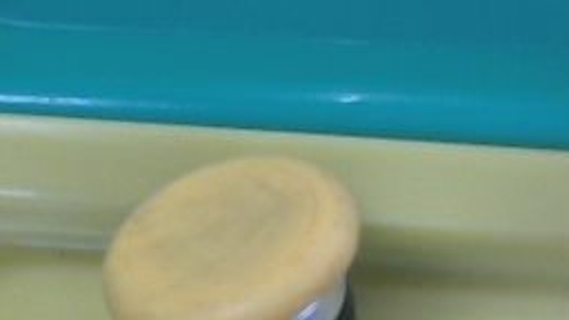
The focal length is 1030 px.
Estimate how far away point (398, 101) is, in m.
0.177
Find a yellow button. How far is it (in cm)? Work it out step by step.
Location: (245, 241)
Opposite edges: (112, 313), (347, 195)
Span in pixels = √((347 − 112)² + (313 − 195)²) = 263 px
True span ≈ 3.8 cm
Depth = focal length × true span ÷ span in pixels = 1030 × 3.8 ÷ 263 = 14.9 cm
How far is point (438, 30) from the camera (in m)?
0.195
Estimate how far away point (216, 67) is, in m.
0.184
